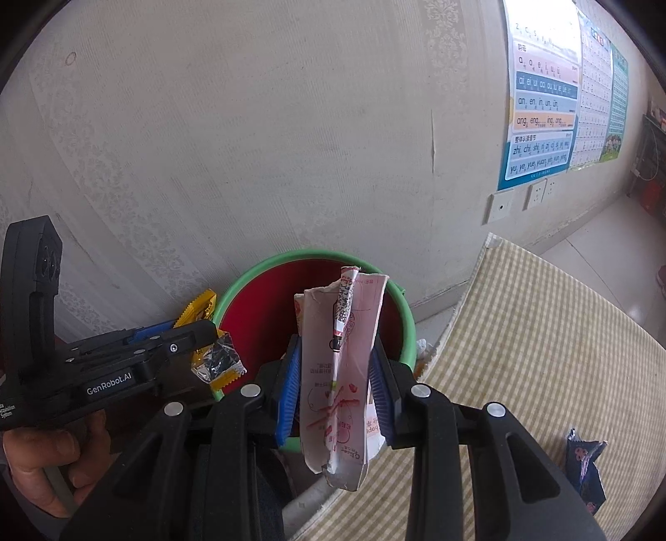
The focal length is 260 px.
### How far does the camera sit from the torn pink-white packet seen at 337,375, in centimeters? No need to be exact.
10 centimeters

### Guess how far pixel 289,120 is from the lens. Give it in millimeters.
270 millimeters

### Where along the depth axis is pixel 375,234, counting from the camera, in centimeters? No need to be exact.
46 centimeters

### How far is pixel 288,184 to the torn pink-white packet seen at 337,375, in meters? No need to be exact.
0.30 meters

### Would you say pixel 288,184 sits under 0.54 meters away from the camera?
Yes

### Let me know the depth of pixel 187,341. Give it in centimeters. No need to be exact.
14 centimeters

